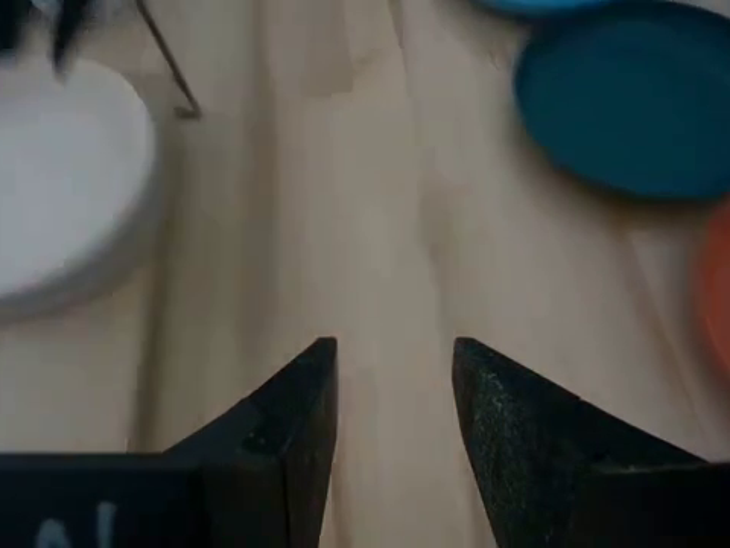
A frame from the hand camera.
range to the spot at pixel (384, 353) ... 32 centimetres
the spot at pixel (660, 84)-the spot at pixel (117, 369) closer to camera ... the spot at pixel (117, 369)
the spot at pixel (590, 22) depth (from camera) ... 42 centimetres
